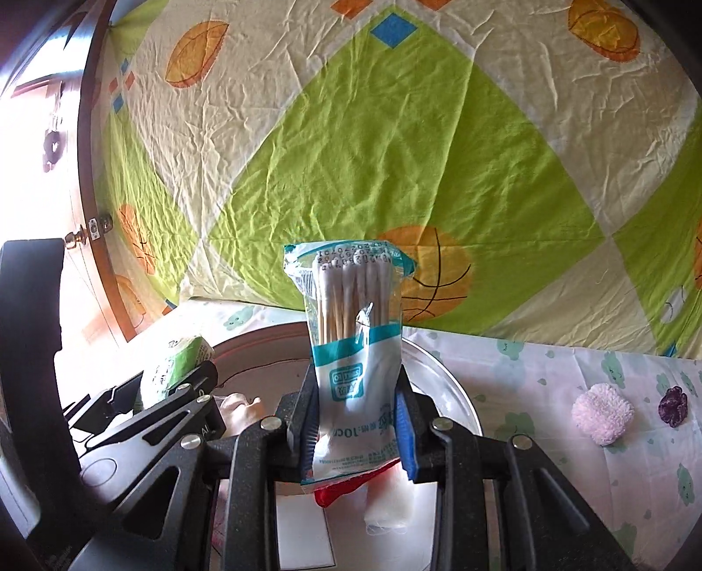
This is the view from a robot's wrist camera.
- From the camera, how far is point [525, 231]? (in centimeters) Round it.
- About 24 cm from the camera.
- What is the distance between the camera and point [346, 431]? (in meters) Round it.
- 0.10 m.
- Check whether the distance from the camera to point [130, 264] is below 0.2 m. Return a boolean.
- False
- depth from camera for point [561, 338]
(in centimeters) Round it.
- Maybe 31 cm.
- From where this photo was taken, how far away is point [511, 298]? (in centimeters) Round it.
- Maybe 30 cm.
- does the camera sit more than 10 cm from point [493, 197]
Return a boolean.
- True
